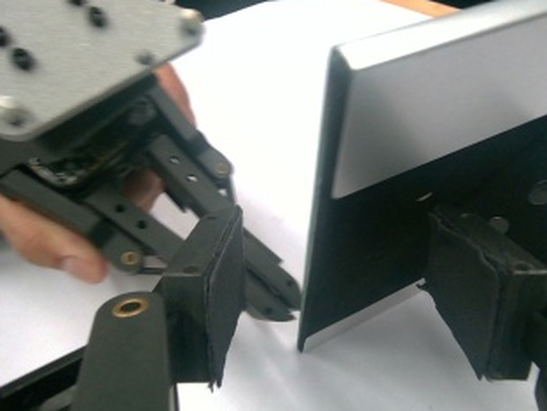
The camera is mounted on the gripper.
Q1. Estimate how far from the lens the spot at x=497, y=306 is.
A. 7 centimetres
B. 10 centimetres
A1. A

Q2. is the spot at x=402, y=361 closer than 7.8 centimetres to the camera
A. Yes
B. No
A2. B

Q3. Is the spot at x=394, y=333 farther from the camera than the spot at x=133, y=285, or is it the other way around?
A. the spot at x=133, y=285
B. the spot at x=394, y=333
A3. A

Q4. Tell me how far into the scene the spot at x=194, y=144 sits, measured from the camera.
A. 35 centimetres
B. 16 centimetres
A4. B

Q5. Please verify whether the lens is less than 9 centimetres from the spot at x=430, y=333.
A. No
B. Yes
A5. A

